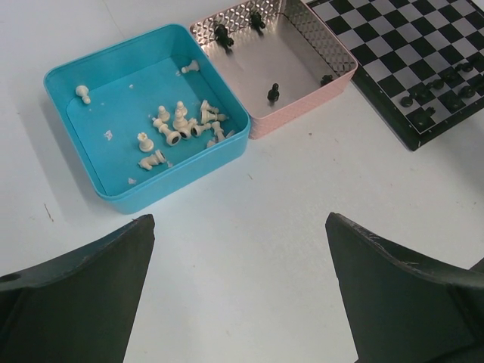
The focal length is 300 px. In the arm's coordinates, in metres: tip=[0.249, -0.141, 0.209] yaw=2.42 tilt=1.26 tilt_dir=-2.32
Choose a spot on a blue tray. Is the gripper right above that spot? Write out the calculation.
Blue tray: pixel (131, 77)
Where the gripper would land: (231, 264)
Gap right in the image ≈ -0.139 m
Gap up in the image ≈ 0.249 m
Image right, in the arm's axes = (cos(yaw), sin(yaw)) = (cos(2.42), sin(2.42)) = (-0.751, 0.661)
Image up, in the arm's axes = (-sin(yaw), cos(yaw)) = (-0.661, -0.751)
Move = gap right × image right + gap up × image up = -0.139 × (-0.751, 0.661) + 0.249 × (-0.661, -0.751) = (-0.060, -0.279) m
New position = tip + move = (0.249, -0.141) + (-0.060, -0.279) = (0.189, -0.420) m
Length of the move = √((-0.060)² + (-0.279)²) = 0.285 m
Lined up (within 0.02 m)? 0.285 ≥ 0.02, so no
